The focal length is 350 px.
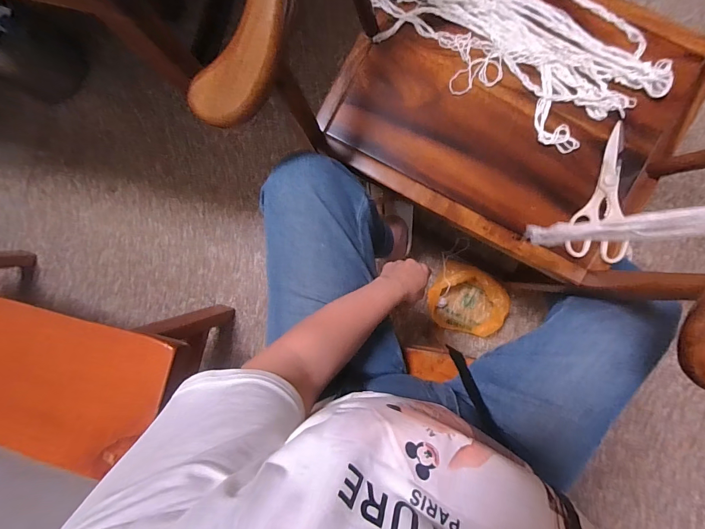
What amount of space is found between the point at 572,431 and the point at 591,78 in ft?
1.677

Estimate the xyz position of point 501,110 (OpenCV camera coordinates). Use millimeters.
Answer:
(236, -244, 551)

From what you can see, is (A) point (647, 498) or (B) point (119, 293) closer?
(A) point (647, 498)

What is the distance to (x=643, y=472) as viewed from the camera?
0.924 m

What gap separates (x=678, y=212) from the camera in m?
0.254

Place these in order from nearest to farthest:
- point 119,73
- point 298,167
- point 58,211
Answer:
point 298,167, point 119,73, point 58,211

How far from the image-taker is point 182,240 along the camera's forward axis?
1.130m

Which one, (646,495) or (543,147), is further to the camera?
(646,495)

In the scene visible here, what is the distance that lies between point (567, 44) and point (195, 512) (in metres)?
0.714

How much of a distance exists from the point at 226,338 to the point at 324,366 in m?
0.856

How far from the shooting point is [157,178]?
116.2 cm

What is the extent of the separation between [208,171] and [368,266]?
831mm

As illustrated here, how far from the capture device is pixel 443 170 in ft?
1.835

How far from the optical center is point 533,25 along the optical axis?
0.539 meters

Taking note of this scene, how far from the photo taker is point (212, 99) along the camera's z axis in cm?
36.0

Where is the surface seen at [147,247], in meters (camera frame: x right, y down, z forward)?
(-0.685, -0.055, 1.161)

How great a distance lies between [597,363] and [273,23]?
0.564 m

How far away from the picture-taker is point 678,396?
91.2 cm

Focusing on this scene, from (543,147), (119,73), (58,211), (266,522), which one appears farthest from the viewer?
(58,211)

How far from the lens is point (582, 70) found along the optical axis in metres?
0.533

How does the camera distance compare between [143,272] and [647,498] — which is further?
[143,272]

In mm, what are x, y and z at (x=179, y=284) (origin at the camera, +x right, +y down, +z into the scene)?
(-565, 64, 1135)

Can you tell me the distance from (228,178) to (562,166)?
0.915m
